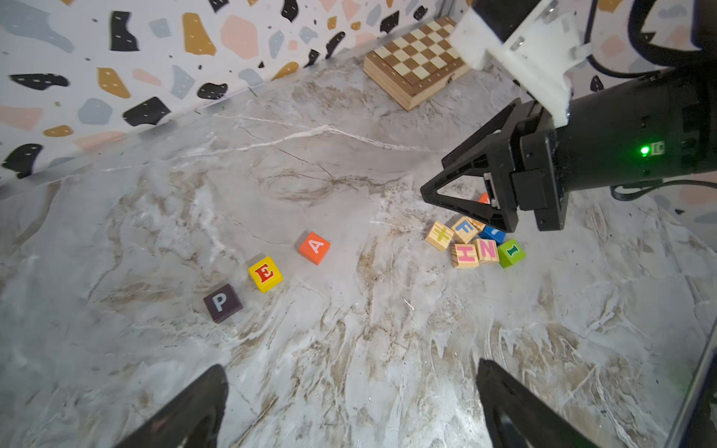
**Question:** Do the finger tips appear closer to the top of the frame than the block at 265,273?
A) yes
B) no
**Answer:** B)

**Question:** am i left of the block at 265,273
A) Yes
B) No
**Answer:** B)

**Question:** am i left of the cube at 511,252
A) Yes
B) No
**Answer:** A)

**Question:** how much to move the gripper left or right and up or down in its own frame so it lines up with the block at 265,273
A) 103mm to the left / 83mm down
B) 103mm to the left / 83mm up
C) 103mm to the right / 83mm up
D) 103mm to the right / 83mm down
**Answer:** A)

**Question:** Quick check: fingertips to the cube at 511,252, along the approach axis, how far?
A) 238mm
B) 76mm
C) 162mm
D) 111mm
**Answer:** A)

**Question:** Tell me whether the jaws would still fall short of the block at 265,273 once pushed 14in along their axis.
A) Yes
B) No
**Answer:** B)

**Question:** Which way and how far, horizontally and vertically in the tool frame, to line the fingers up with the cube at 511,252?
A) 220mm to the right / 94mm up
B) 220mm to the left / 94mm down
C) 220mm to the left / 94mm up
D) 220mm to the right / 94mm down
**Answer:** D)

